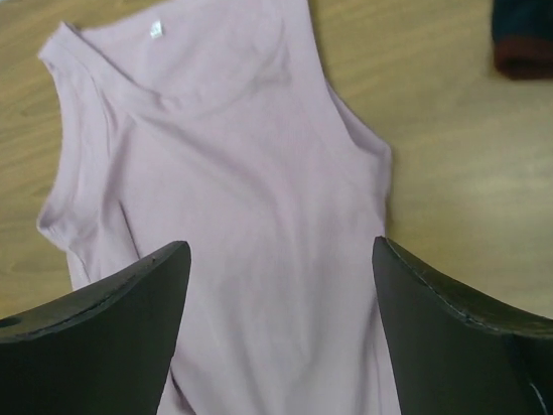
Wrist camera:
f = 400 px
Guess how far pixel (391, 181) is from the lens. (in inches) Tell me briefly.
From where the picture was taken, pixel (391, 181) is about 11.4 in away.
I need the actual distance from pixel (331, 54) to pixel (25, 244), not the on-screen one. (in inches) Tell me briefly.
The direct distance between pixel (331, 54) and pixel (25, 244) works out to 15.0 in.
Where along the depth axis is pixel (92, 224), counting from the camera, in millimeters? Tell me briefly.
Pixel (92, 224) is at a depth of 405 mm.
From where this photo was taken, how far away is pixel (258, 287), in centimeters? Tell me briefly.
The z-distance from the camera to pixel (258, 287) is 33.1 cm.
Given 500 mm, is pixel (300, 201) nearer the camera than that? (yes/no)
yes
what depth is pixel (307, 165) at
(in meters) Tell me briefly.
Looking through the camera, pixel (307, 165) is about 0.315 m away.
